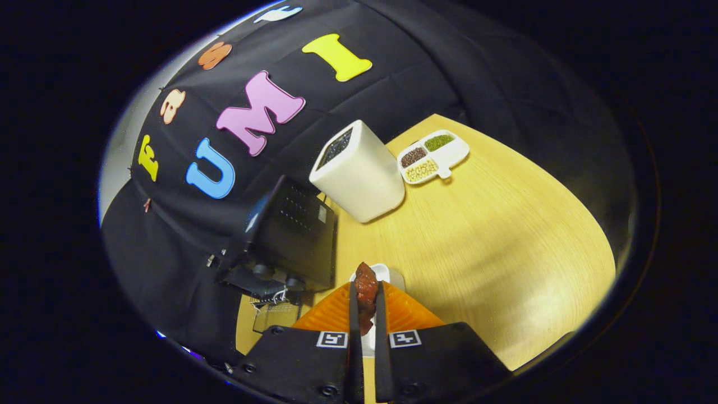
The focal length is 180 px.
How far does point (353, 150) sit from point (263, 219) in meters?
0.191

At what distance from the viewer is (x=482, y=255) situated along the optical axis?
0.177 m

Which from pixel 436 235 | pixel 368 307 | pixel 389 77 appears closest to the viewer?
pixel 368 307

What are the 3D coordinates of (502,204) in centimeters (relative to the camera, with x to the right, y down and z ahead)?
(18.1, -0.8, 19.3)

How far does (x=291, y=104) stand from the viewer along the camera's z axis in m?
0.554

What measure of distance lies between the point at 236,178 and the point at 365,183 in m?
0.770

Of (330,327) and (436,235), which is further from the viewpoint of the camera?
(436,235)

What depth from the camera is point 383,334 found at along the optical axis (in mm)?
71

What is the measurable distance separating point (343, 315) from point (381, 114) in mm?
728

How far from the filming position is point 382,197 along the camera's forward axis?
1.004 ft

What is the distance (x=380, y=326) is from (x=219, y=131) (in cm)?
94.9

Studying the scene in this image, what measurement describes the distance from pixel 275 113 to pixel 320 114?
0.618 ft

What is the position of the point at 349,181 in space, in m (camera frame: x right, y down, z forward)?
(-0.023, -0.050, 0.282)

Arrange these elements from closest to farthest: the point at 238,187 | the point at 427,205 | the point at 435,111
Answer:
the point at 427,205
the point at 435,111
the point at 238,187

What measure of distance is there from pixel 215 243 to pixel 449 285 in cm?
129.2

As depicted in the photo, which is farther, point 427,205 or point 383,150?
point 383,150

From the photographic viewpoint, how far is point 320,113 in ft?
1.957

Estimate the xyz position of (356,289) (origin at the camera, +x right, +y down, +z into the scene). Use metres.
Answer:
(-0.006, 0.067, 0.123)

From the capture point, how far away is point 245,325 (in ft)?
1.636

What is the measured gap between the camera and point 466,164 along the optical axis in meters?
0.274

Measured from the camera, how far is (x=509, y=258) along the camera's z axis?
0.492 ft

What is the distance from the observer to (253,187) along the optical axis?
0.770 m
